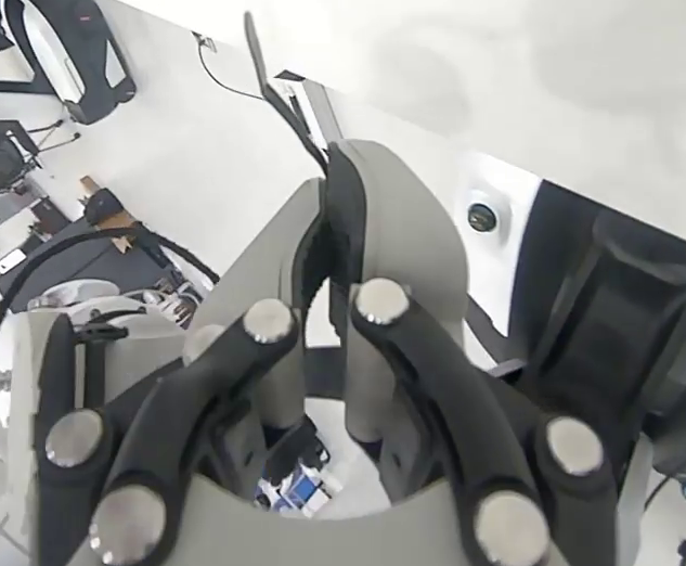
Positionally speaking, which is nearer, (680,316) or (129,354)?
(129,354)

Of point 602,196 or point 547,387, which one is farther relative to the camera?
point 547,387

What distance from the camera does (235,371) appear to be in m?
0.086

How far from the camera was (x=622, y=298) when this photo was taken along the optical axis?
0.751m

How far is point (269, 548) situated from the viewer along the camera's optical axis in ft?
0.214

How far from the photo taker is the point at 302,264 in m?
0.107

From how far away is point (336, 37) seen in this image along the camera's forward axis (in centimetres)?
24.3

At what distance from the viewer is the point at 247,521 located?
0.068 meters

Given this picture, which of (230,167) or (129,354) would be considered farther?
(230,167)

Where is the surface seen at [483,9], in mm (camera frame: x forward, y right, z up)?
(180, 56, 101)

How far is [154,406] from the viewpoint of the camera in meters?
0.079

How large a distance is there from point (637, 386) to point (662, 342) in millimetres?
71

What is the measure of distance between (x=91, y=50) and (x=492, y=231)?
2276 mm

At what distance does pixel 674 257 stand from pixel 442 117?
2.000ft

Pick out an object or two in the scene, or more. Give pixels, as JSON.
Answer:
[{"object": "thin black strip", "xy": [256, 51]}]

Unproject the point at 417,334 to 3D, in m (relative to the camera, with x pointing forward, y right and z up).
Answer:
(0.087, 0.014, -0.008)

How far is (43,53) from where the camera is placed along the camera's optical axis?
2139 mm

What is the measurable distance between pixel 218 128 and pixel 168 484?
2.300 meters
